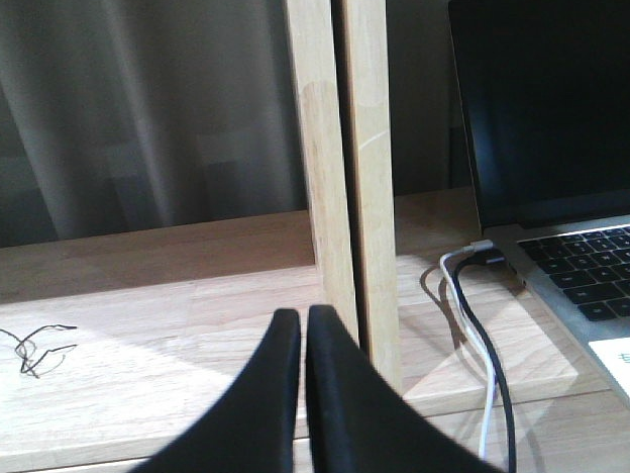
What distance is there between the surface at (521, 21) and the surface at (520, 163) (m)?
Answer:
Around 0.129m
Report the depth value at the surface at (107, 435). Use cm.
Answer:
Around 31.9cm
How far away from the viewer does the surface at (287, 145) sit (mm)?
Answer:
Around 632mm
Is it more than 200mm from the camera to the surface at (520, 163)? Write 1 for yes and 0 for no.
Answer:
1
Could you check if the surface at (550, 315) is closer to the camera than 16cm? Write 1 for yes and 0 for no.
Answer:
0
